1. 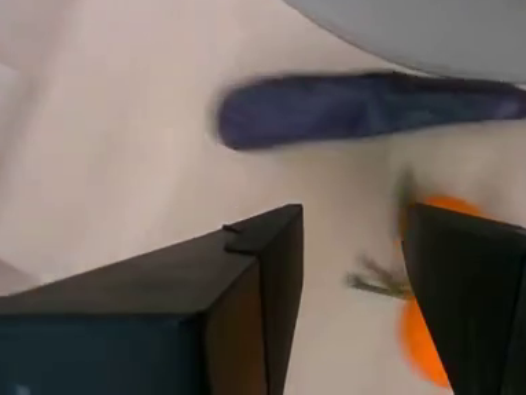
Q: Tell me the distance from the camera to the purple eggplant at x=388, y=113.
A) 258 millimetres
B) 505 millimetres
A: A)
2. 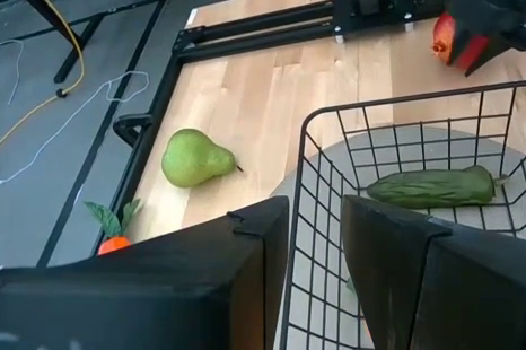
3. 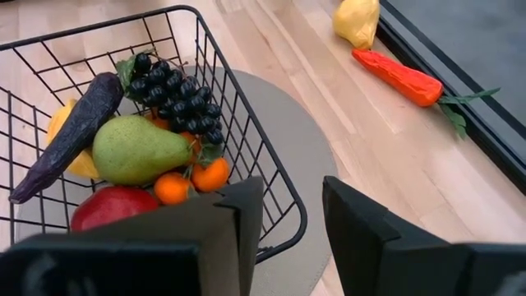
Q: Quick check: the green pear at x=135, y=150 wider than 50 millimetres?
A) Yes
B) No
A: A)
